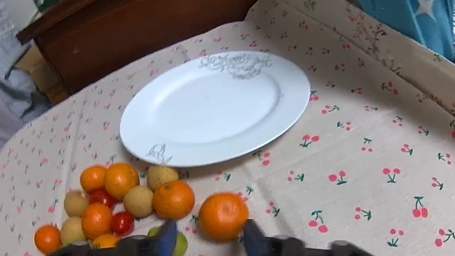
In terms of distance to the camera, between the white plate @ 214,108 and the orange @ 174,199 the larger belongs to the white plate.
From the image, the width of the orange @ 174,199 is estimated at 3.3 centimeters.
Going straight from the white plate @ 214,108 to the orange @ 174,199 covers 12.4 centimeters.
